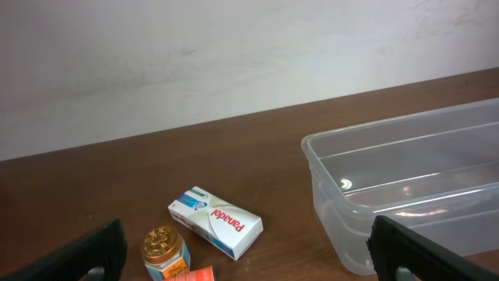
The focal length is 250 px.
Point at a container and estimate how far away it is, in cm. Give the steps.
Pixel: (165, 252)
Edges: (144, 259), (185, 246)
Apparent span = √((185 − 144)² + (259 − 246)²) = 43 px
Real span ≈ 4.0 cm
Distance = focal length × real span ÷ apparent span = 250 × 4.0 ÷ 43 = 23.3 cm
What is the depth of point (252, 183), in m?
0.397
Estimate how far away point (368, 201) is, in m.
0.328
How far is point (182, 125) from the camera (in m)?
0.620
